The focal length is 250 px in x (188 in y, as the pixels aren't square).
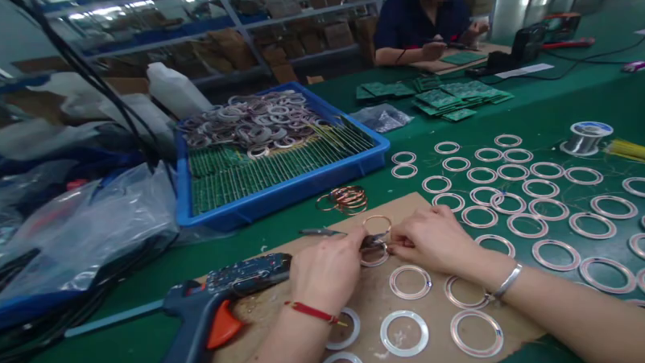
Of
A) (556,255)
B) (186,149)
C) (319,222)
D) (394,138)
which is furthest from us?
(186,149)

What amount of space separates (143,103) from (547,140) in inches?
37.77

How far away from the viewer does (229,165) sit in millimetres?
561

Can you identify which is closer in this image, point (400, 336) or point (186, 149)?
point (400, 336)

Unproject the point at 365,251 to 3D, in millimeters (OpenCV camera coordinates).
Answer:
(64, 131, 352)

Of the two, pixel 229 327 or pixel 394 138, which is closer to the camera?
pixel 229 327

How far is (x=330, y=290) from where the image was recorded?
247 mm

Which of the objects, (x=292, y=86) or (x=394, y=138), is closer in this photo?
(x=394, y=138)

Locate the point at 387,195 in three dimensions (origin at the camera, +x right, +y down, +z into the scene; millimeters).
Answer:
(117, 33, 431)

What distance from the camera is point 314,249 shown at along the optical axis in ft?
0.930

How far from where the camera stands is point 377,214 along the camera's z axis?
39.8 centimetres

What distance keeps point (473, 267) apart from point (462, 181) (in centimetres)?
22.4

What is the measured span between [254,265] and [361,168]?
0.261 metres

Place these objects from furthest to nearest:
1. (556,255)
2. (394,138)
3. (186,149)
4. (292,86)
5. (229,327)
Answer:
1. (292,86)
2. (186,149)
3. (394,138)
4. (229,327)
5. (556,255)

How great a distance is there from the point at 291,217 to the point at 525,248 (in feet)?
1.208

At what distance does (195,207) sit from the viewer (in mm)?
469

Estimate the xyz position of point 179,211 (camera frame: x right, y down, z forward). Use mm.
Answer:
(-219, 64, 466)

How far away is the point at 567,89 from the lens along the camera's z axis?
0.524 metres

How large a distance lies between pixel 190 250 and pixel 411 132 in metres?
0.531

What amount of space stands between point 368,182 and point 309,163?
121 millimetres

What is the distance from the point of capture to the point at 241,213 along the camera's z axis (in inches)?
17.75

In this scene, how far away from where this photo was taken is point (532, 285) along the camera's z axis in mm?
190

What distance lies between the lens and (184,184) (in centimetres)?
54.2
